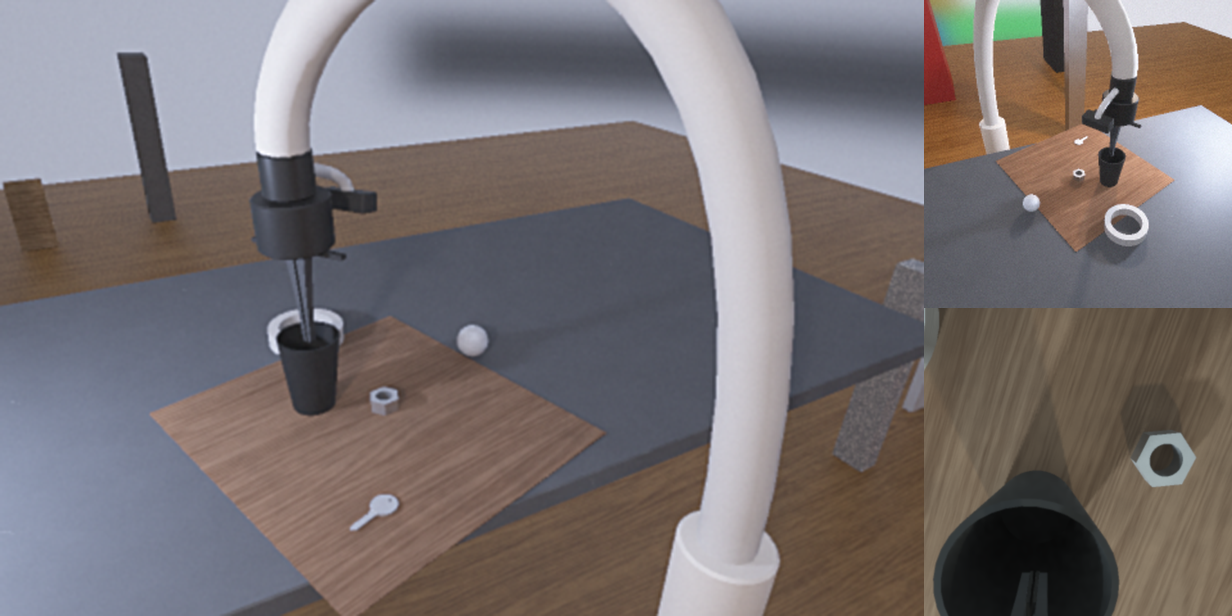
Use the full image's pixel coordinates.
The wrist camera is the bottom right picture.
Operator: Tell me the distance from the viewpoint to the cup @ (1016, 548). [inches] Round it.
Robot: 9 in
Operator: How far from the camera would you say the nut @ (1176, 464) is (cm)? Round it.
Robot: 23 cm
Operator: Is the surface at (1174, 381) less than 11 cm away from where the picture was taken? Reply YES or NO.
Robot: NO
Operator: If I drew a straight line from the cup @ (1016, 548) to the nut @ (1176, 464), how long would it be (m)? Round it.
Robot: 0.11 m
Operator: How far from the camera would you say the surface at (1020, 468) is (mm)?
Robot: 230 mm
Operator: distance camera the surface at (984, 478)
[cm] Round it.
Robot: 23 cm
